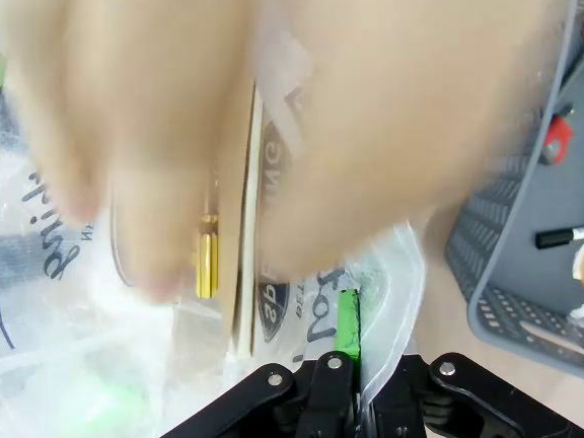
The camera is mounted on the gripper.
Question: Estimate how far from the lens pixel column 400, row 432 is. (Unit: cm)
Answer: around 7.1 cm

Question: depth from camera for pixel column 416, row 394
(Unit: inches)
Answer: around 3.4 in

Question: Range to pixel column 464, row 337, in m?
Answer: around 0.317 m

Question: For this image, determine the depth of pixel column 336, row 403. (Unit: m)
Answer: around 0.085 m

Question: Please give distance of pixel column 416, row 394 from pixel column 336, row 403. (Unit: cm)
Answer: around 2.2 cm

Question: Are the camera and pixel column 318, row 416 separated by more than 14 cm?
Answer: no

